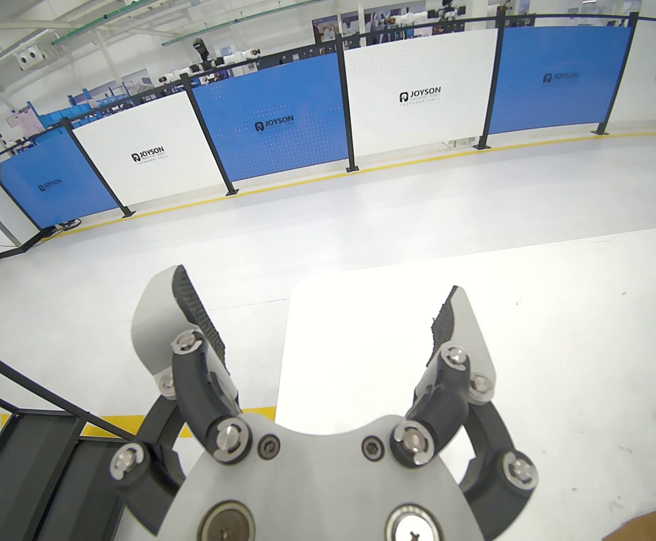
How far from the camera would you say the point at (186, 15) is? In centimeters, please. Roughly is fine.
361 cm from the camera.
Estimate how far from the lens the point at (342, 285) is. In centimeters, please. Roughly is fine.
48 cm, roughly.
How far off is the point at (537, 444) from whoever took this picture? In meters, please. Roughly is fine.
About 0.25 m.
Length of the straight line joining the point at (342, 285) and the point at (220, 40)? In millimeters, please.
Best guess: 5435 mm.
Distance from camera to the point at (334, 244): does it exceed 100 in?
nope
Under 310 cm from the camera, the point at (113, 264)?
yep
